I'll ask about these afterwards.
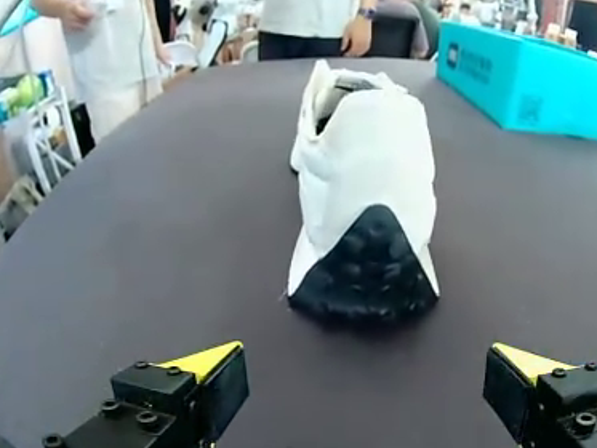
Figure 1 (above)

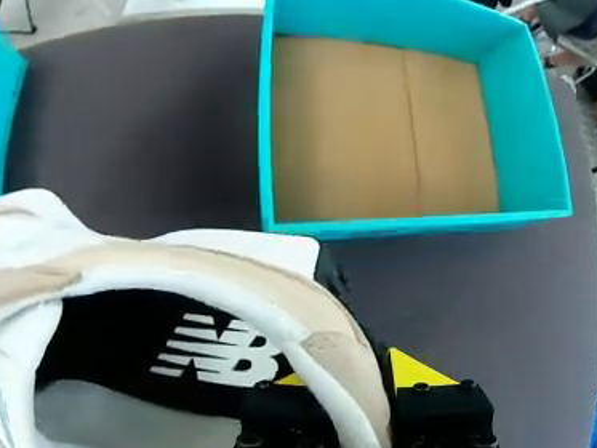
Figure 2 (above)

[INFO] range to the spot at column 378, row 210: 42.5 centimetres
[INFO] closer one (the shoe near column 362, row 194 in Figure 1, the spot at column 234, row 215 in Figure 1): the shoe near column 362, row 194 in Figure 1
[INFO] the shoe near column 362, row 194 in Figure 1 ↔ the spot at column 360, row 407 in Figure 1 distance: 10.3 centimetres
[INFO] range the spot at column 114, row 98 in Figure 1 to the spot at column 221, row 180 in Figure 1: 83.2 centimetres
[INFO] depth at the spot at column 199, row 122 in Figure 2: 40.9 centimetres
